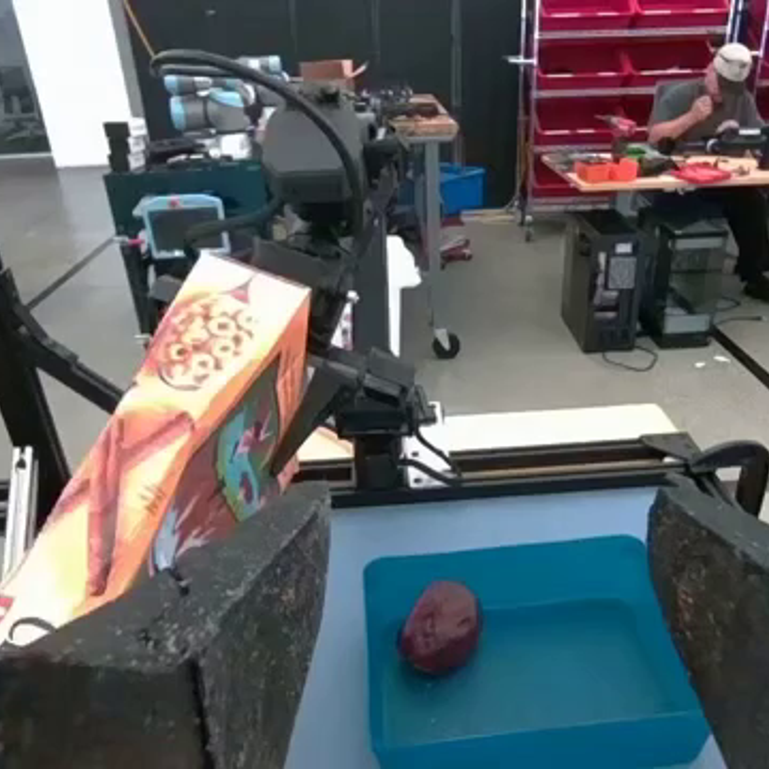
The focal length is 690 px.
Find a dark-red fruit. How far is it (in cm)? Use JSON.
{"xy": [441, 633], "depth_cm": 55.3}
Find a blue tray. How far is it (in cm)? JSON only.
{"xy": [569, 695], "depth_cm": 54.9}
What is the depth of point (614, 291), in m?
2.950
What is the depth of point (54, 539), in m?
0.247
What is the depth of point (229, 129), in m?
2.619
